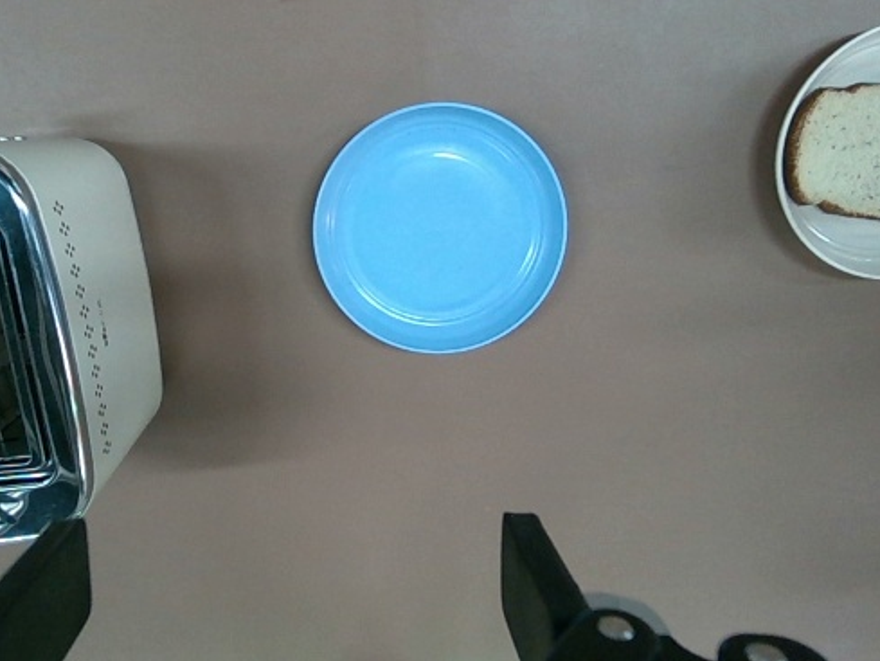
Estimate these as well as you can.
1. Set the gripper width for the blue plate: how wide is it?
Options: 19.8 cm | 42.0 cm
19.8 cm
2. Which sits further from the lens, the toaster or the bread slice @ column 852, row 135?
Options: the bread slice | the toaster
the bread slice
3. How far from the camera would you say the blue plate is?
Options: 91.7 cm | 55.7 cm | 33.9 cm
55.7 cm
